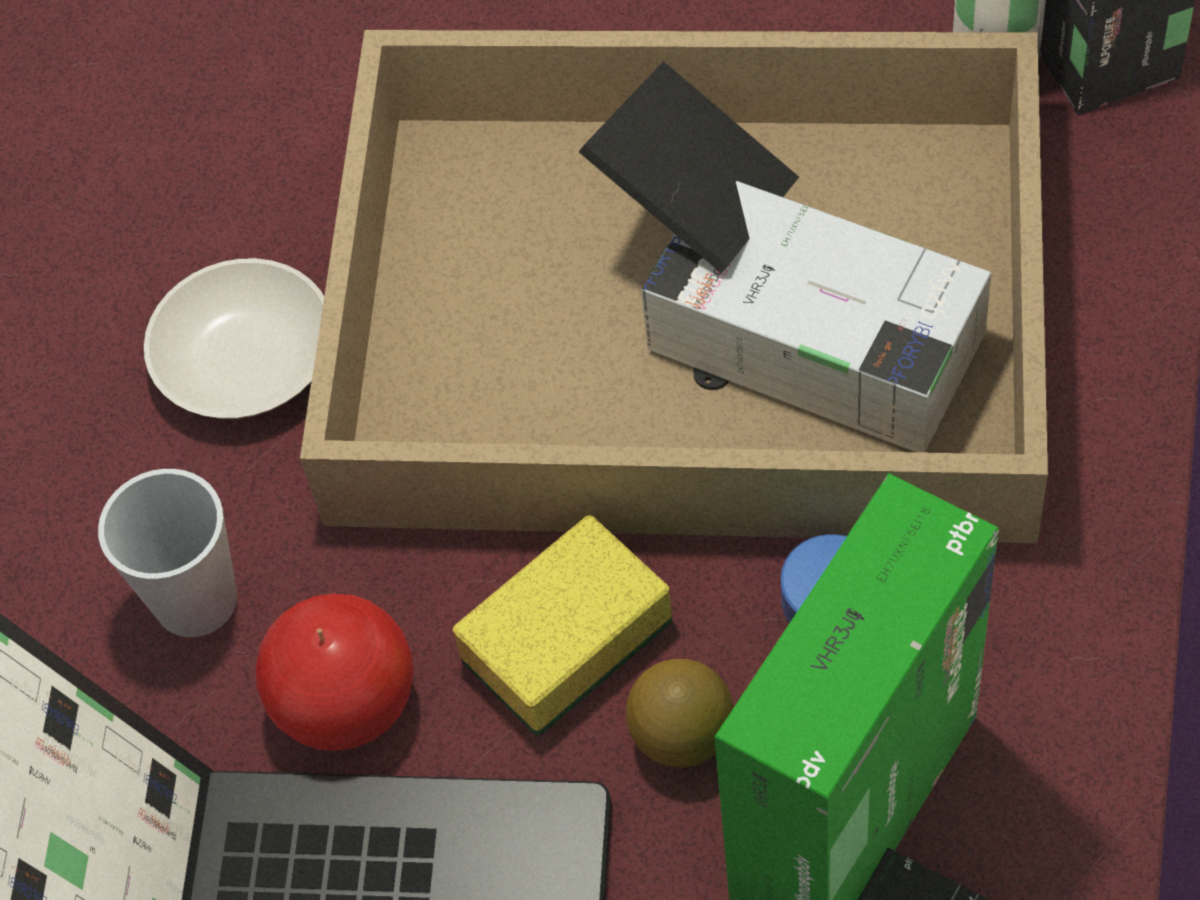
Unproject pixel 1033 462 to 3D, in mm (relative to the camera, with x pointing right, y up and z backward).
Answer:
(229, -7, -1337)

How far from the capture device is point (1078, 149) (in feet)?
5.026

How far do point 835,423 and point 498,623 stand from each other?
23.5 centimetres

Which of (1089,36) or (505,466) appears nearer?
(505,466)

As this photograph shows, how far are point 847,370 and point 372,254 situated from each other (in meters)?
0.303

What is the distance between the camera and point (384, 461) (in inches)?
53.89

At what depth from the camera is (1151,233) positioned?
149.6 centimetres

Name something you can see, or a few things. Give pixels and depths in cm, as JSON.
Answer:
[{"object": "cup", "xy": [168, 539], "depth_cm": 140.3}, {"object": "tile", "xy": [686, 163], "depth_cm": 144.1}]

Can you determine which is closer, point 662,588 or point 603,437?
point 662,588

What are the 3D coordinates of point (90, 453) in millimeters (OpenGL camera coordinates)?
(-296, -2, -1474)

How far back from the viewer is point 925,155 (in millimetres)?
1535

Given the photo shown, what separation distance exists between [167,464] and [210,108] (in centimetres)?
26.1

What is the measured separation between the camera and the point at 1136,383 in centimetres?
144.4

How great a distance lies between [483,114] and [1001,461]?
1.390 ft

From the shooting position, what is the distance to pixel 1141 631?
4.475ft

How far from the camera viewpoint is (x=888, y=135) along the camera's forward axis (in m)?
1.544

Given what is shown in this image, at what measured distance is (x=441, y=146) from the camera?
1566 millimetres
